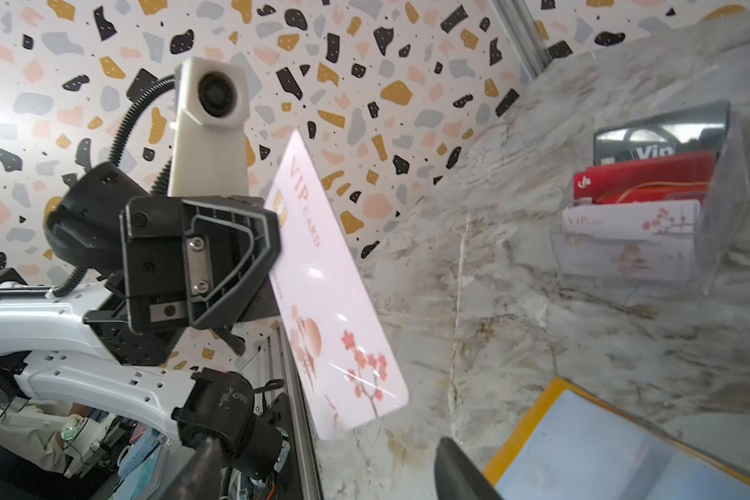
(1) In the photo, is the white card at (332, 298) further right or further left than the red card at (644, 176)?
Solution: Left.
(2) if the gripper stays where it is, does the black card at (661, 142) have to go left to line up with it? Answer yes or no.
Solution: Yes.
(3) Does forward motion of 10cm put the gripper's fingertips on the near side of the point level with the red card at (644, 176)? Answer yes or no.
Solution: Yes.
(4) In the image, is the white card at (332, 298) up or down from the black card at (661, 142)?
Solution: Down.
